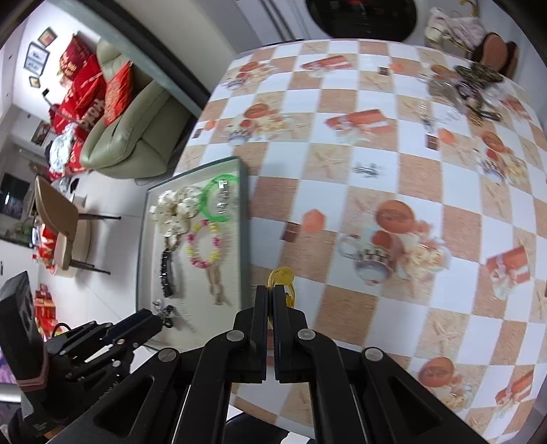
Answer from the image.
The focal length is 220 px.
From the lens, point column 240, row 297 is about 248 millimeters away.
The z-distance from the camera to point column 208, row 74 is 869 millimeters.
Measured from the camera, point column 101, row 243 is 1494 millimeters away.
As far as I can tell, point column 310, row 235 is 274 millimeters from the camera.
Point column 126, row 315 sits 1146 millimeters from the camera.
Between point column 240, row 297 and point column 420, row 271, the distance is 217 millimeters.
From the camera's viewpoint, the closer of point column 420, row 271 and point column 214, row 192 is point column 420, row 271.
